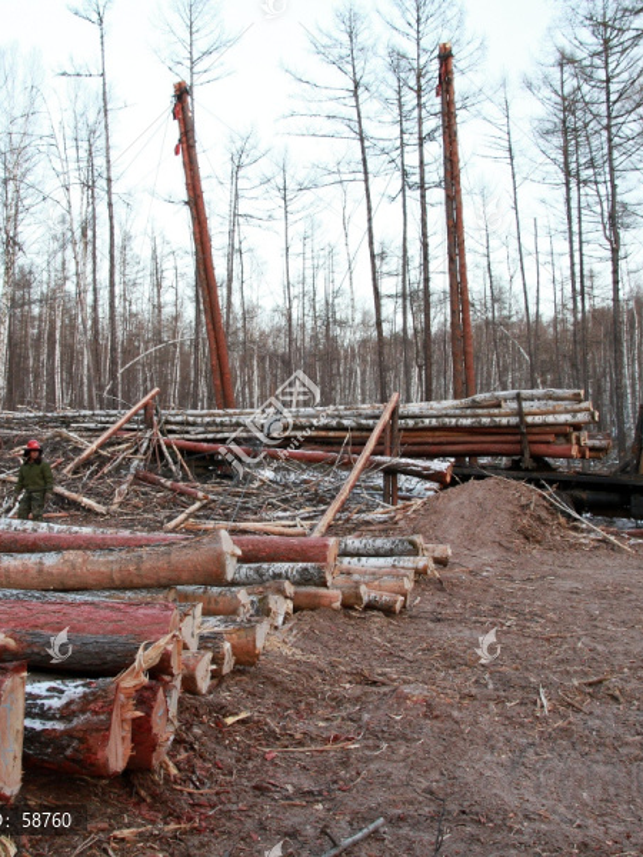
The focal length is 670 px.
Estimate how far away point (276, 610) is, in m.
5.344
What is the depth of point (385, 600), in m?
6.285
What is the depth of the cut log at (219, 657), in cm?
408.2
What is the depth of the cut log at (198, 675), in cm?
373.6
